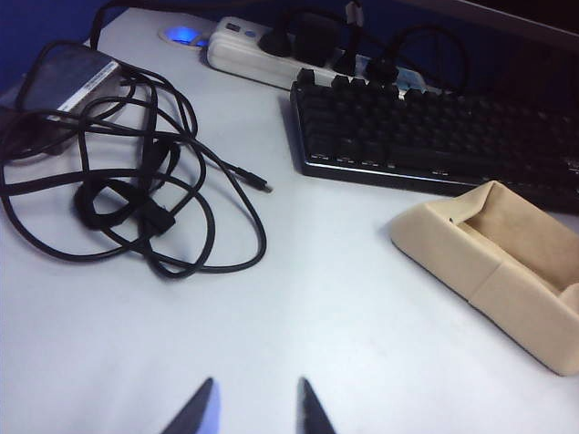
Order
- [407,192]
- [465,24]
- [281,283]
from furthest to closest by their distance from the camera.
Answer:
[465,24]
[407,192]
[281,283]

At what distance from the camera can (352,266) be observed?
29.6cm

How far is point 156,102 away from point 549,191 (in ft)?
1.258

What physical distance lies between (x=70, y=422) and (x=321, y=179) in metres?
0.255

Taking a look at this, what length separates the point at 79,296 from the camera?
0.227 m

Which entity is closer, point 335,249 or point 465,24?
point 335,249

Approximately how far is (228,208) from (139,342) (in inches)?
4.77

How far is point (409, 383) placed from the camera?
238mm

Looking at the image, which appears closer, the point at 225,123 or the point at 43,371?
the point at 43,371

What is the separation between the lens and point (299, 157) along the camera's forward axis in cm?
38.6

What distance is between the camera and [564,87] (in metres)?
0.570

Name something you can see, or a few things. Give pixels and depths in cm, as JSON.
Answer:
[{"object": "white power strip", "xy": [263, 53], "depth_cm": 46.7}, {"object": "black keyboard", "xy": [428, 135], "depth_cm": 40.5}]

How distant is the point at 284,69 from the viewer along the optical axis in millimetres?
469

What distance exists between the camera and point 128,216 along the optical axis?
0.270m

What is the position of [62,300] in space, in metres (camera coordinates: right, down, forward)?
(-0.120, 0.044, 0.223)

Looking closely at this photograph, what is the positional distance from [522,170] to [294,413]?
0.328 metres

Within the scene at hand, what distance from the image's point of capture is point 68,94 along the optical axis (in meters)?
0.310

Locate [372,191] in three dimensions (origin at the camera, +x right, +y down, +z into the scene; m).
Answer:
(0.075, -0.023, 0.373)
